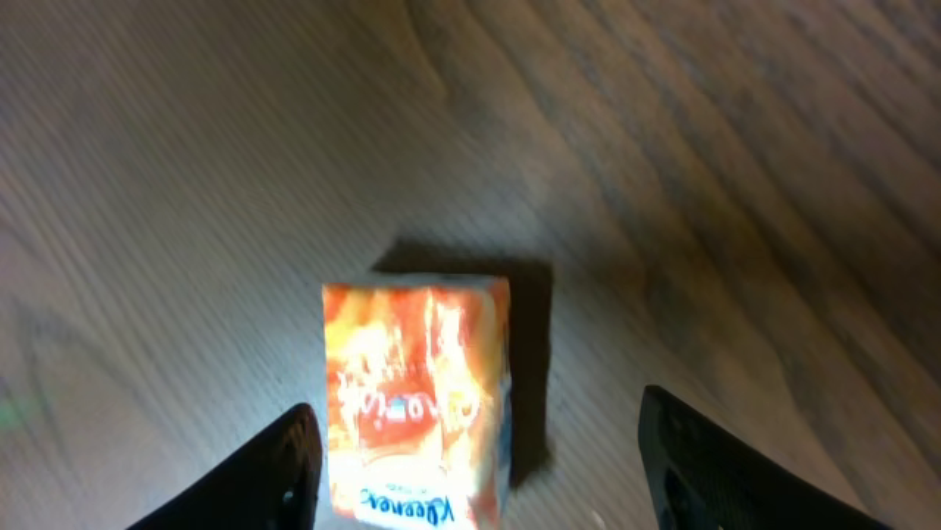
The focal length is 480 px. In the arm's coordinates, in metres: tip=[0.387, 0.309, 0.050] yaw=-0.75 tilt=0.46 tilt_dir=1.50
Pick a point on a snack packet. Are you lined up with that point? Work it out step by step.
Snack packet: pixel (413, 324)
Going straight down, the gripper lands at: (501, 389)
Error right in the picture ≈ -0.021 m
Error up in the picture ≈ 0.017 m
Picture right, in the arm's axes = (cos(yaw), sin(yaw)) = (cos(-0.75), sin(-0.75)) = (0.732, -0.682)
Picture up, in the arm's axes = (-sin(yaw), cos(yaw)) = (0.682, 0.732)
Move = error right × picture right + error up × picture up = -0.021 × (0.732, -0.682) + 0.017 × (0.682, 0.732) = (-0.004, 0.027) m
New position = tip + move = (0.387, 0.309) + (-0.004, 0.027) = (0.383, 0.336) m
Distance to move = √((-0.004)² + 0.027²) = 0.027 m
Lined up (within 0.02 m)? 0.027 ≥ 0.02, so no
